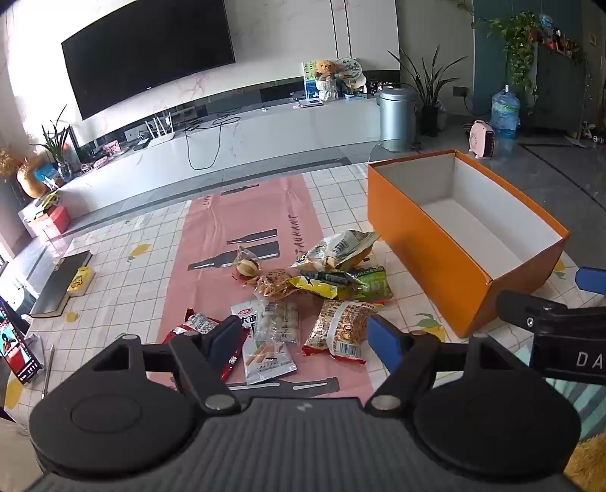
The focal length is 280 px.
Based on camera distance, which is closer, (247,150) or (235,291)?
(235,291)

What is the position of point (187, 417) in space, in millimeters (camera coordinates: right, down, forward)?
(-26, 37, 51)

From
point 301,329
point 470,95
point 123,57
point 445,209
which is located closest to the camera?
point 301,329

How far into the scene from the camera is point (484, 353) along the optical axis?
3.14 inches

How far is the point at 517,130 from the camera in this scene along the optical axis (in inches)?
76.66

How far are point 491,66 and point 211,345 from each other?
2.958 meters

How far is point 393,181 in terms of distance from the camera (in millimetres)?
498

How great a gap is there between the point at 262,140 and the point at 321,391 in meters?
1.742

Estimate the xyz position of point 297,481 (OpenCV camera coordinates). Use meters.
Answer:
(-0.001, 0.040, 0.037)

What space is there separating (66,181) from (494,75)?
3.818 metres

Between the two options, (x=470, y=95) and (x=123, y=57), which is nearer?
(x=123, y=57)

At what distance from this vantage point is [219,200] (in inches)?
26.69

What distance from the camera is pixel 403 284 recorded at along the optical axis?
16.30 inches

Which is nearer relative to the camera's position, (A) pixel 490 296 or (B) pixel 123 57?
(A) pixel 490 296

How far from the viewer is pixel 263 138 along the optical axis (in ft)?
5.744

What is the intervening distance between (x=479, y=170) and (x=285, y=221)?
1.331 ft

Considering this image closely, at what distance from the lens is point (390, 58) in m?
1.692

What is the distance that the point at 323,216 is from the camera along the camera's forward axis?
0.567 metres

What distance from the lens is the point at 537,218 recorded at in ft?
1.129

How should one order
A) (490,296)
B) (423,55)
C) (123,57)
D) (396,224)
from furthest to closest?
1. (423,55)
2. (123,57)
3. (396,224)
4. (490,296)

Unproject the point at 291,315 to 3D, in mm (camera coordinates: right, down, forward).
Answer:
(-17, 86, 379)

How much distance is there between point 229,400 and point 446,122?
2.671 metres

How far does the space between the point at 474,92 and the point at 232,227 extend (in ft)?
8.470
